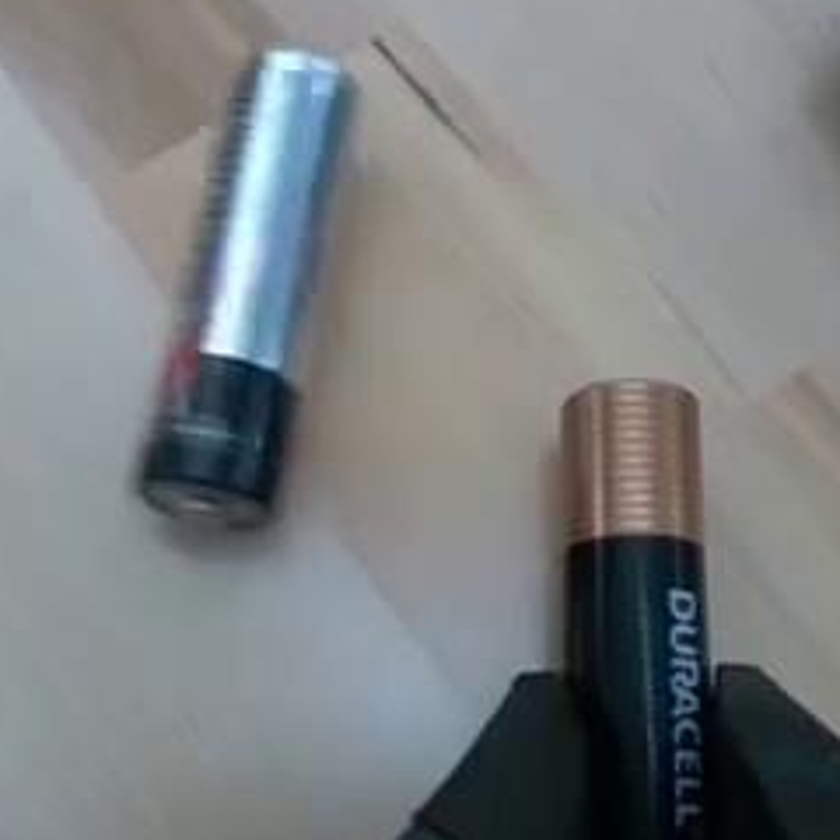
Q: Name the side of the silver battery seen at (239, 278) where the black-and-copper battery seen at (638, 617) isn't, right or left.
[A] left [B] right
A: A
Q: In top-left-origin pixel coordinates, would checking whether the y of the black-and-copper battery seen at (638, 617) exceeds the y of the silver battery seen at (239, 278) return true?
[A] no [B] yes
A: B
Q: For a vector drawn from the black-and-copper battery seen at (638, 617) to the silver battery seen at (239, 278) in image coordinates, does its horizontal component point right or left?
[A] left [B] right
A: A
